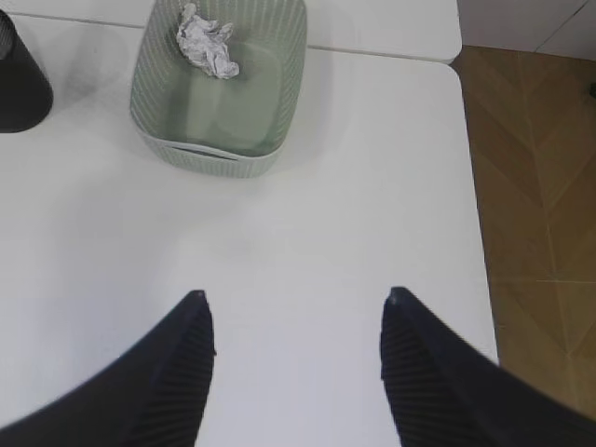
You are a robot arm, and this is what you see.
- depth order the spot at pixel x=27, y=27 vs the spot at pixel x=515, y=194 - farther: the spot at pixel x=515, y=194
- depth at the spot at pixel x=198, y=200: 49.0 centimeters
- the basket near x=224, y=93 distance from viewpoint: 53.4 centimeters
